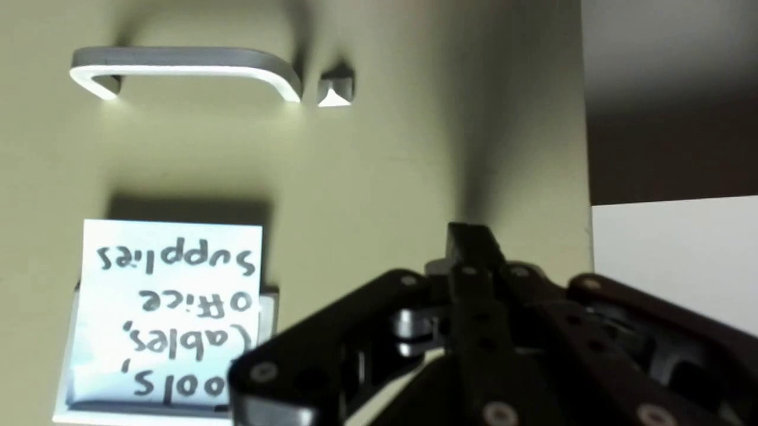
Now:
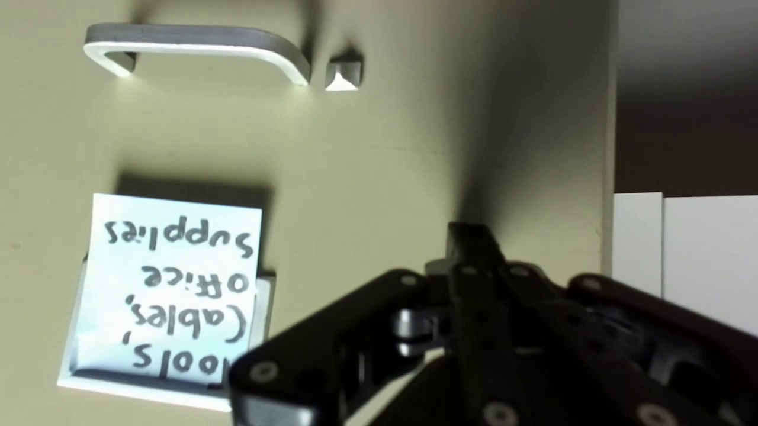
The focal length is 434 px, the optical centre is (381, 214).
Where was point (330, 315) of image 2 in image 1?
on the gripper
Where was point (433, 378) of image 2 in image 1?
on the gripper
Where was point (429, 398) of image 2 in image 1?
on the gripper
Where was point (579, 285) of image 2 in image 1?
on the gripper
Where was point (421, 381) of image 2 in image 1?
on the gripper
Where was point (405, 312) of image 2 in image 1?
on the gripper
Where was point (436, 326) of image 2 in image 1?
on the gripper
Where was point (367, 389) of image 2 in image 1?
on the gripper
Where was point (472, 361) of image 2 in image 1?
on the gripper
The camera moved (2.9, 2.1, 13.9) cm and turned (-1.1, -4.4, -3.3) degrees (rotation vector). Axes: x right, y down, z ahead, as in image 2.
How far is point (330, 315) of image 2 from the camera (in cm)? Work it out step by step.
Match in image 1: it moves with the camera, so can't triangulate
Depth by eye ≈ 10.5 cm
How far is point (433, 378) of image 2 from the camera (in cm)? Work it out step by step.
Match in image 1: it moves with the camera, so can't triangulate
Depth by eye ≈ 8.7 cm
